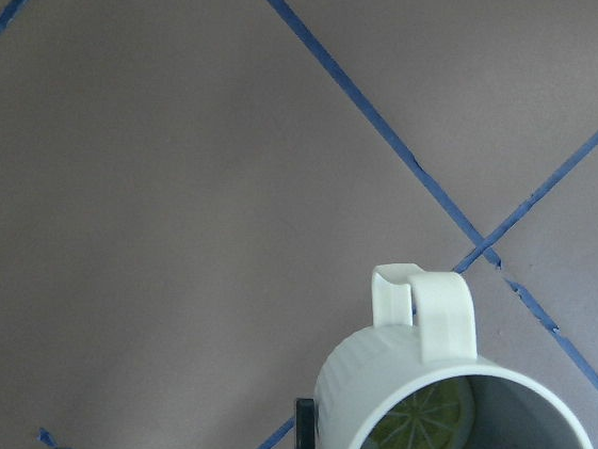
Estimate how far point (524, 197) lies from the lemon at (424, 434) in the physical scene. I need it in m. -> 0.304
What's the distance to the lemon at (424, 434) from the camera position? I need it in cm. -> 21.3
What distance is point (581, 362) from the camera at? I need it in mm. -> 496
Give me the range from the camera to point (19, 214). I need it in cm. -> 39.4
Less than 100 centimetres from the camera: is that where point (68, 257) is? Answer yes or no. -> Yes.
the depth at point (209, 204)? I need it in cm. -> 41.4
